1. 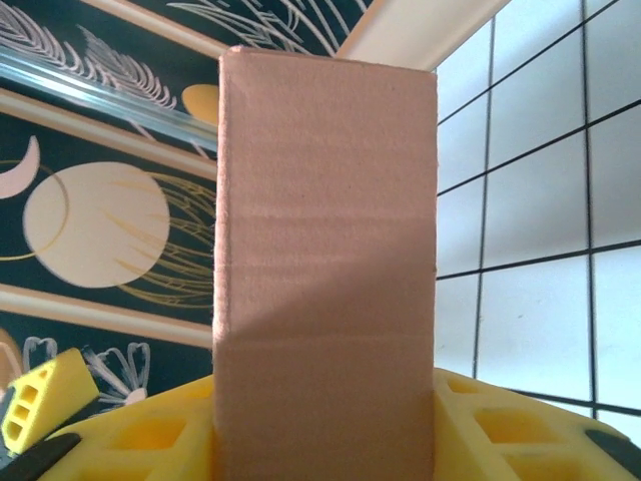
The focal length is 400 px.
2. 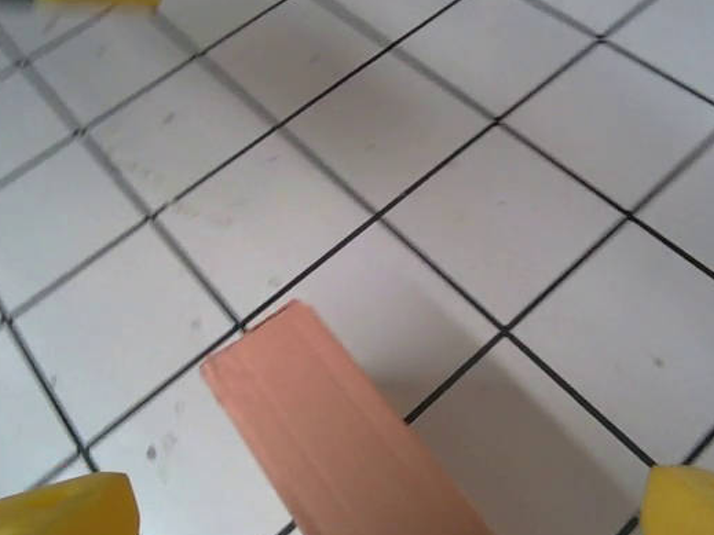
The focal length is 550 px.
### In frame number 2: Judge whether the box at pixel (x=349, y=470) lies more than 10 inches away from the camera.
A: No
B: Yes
A

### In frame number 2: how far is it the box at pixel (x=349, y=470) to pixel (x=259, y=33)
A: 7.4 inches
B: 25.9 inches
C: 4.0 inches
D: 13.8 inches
D

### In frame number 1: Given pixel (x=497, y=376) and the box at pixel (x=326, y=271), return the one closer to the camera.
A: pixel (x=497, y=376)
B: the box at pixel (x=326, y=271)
B

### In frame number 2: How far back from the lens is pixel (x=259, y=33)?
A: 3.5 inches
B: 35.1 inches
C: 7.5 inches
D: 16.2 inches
D

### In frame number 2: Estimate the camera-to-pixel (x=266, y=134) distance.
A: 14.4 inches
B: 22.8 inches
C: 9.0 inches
A

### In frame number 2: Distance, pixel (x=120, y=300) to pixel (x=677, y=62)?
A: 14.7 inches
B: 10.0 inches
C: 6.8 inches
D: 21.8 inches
A

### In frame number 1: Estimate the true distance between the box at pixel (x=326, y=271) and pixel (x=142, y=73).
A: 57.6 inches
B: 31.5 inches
B

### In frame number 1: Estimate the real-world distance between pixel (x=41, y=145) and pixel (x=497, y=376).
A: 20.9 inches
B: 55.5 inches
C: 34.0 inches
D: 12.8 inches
C

